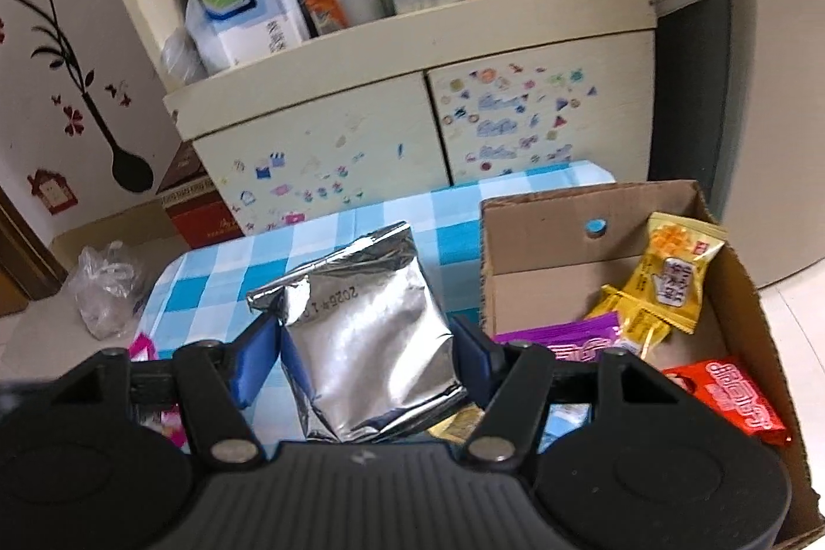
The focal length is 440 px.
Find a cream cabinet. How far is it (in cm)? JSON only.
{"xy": [427, 119], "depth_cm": 43.3}
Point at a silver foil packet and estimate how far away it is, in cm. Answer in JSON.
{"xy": [368, 342], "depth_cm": 12.3}
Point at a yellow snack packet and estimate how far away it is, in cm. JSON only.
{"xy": [673, 277], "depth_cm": 25.1}
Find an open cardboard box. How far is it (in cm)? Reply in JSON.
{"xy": [538, 236], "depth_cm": 32.6}
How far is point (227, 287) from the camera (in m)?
0.471
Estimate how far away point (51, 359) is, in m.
0.902
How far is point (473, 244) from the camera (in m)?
0.406
